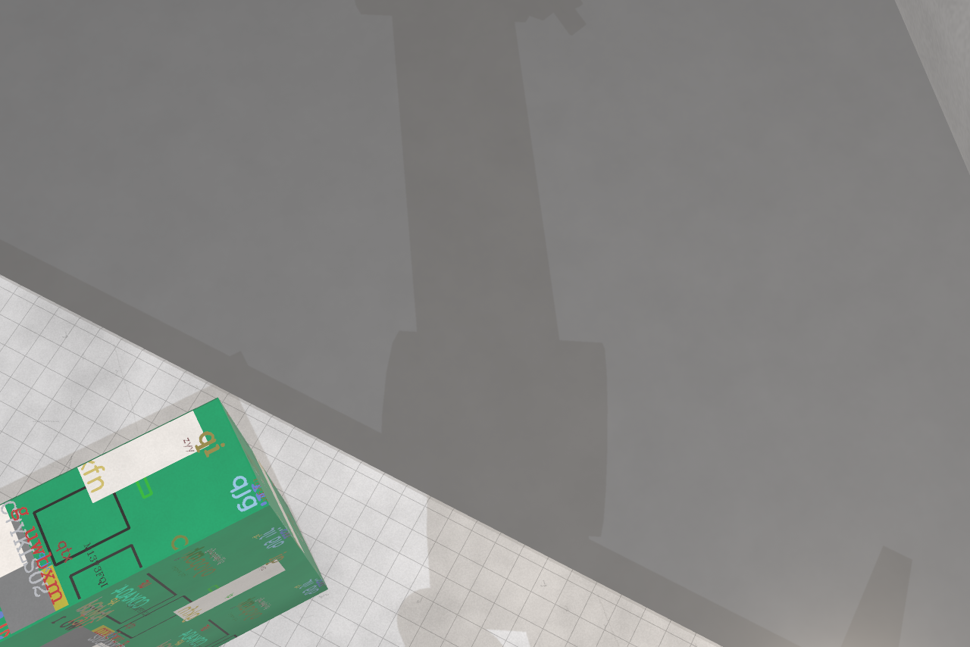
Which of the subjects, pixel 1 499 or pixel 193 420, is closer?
pixel 193 420

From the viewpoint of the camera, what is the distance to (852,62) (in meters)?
1.566

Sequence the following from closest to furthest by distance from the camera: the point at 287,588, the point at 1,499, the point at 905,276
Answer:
the point at 287,588 → the point at 1,499 → the point at 905,276

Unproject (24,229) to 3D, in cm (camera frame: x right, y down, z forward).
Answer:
(-52.9, -10.8, 149.9)

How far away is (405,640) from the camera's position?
705 millimetres

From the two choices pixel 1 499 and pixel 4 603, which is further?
pixel 1 499

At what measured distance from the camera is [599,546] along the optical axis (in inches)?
53.27

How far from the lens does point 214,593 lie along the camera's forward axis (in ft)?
2.005

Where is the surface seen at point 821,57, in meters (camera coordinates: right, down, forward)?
(0.405, -0.321, 1.569)

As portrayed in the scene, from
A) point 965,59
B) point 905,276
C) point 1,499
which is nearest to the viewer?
point 965,59

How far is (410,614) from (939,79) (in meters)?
0.586

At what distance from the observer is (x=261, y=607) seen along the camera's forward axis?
0.677 m

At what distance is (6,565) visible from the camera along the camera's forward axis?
52.9 centimetres

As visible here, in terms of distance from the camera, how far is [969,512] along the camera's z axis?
4.464 feet

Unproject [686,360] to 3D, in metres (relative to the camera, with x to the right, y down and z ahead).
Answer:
(0.220, 0.040, 1.428)

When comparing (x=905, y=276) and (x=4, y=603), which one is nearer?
(x=4, y=603)

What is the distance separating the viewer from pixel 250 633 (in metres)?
0.708

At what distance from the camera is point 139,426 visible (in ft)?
2.468

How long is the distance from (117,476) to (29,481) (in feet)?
0.745

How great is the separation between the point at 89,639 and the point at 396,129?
103.5cm

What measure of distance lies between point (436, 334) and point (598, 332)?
17.9 centimetres

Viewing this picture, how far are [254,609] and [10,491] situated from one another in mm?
172

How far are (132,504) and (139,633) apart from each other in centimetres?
9.9
